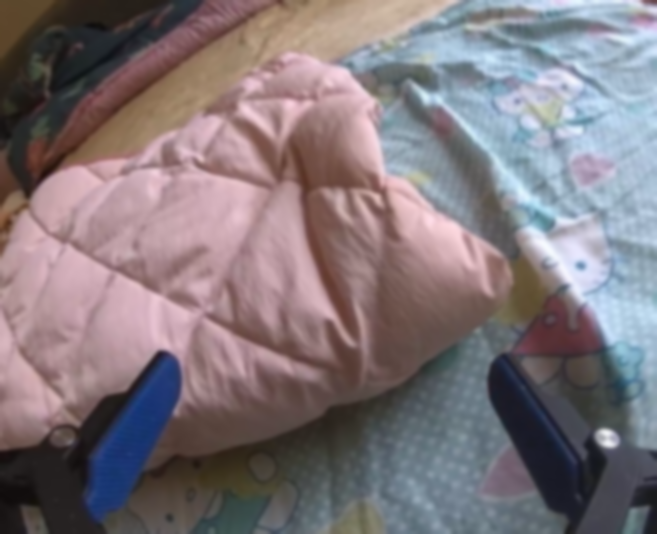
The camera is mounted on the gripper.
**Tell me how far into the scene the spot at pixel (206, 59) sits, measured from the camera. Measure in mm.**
802 mm

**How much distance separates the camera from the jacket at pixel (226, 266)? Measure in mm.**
160 mm

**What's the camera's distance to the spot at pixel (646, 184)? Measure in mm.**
164 mm

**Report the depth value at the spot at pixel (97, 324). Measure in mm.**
163 mm

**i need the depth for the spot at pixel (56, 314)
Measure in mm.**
176 mm

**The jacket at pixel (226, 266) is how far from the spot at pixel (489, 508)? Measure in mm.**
152 mm

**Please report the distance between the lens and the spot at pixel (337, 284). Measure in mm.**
137 mm

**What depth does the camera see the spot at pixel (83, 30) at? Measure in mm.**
1155 mm

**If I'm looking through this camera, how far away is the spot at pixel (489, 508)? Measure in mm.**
122 mm

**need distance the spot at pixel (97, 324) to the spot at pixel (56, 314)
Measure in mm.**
42 mm

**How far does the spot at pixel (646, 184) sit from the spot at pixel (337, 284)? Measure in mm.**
196 mm

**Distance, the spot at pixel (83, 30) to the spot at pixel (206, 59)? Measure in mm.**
990 mm

